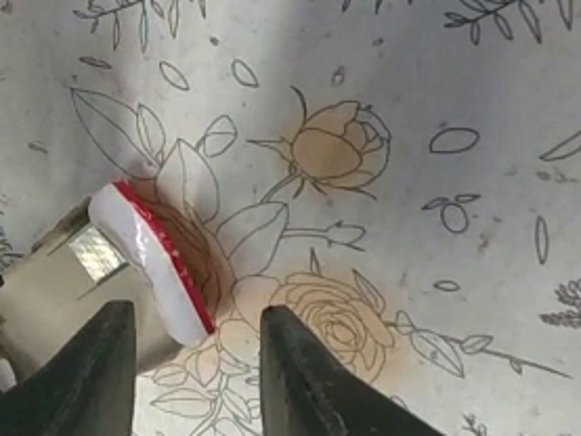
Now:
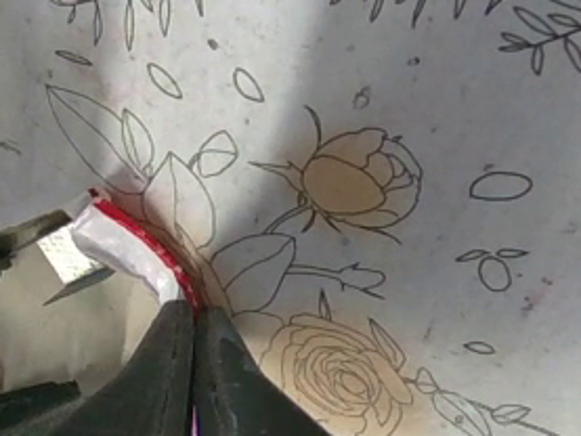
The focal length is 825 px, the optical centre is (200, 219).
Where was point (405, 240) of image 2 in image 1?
[380, 195]
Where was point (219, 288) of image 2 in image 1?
[223, 257]
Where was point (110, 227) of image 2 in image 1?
[127, 212]
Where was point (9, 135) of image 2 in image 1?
[37, 136]
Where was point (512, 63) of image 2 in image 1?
[456, 37]
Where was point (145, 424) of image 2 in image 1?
on the gripper
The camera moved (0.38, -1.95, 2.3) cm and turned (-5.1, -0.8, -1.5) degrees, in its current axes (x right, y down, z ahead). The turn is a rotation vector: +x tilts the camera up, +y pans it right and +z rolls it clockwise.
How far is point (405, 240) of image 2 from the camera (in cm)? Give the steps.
Match in image 1: (380, 195)
Lens distortion: small
With the camera's turn undone = (380, 195) rotated by (5.1, 0.8, 1.5) degrees = (395, 126)
Shift in y = 126 - 240 = -114 px
Pixels from centre = 126 - 219 = -93 px
Depth = (focal length * move down - pixels from centre * move ahead) / shift = (825 * (-1.95) - (-93) * 2.3) / (-114) = (-1608.75 - (-213.9)) / (-114) = -1394.85 / (-114) = 12.2 cm
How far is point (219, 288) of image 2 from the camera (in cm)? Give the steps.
Match in image 1: (223, 257)
Lens distortion: small
With the camera's turn undone = (223, 257) rotated by (5.1, 0.8, 1.5) degrees = (234, 184)
Shift in y = 184 - 288 = -104 px
Pixels from centre = 184 - 219 = -35 px
Depth = (focal length * move down - pixels from centre * move ahead) / shift = (825 * (-1.95) - (-35) * 2.3) / (-104) = (-1608.75 - (-80.5)) / (-104) = -1528.25 / (-104) = 14.7 cm
